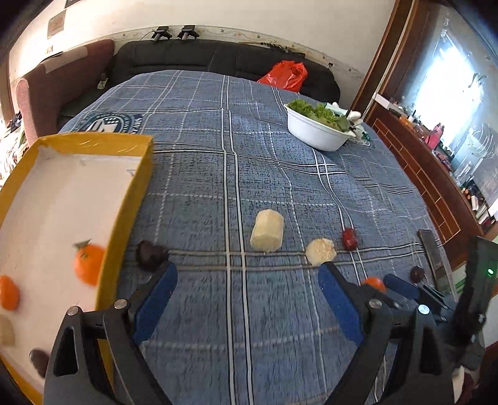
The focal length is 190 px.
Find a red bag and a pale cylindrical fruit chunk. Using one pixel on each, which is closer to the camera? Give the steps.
Red bag: pixel (288, 75), depth: about 83.6 cm
Pale cylindrical fruit chunk: pixel (267, 235), depth: about 17.5 cm
Comparison: 17.5 < 83.6
Closer: pale cylindrical fruit chunk
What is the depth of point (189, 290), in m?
0.149
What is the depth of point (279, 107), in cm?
43.7
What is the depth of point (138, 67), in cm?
94.4
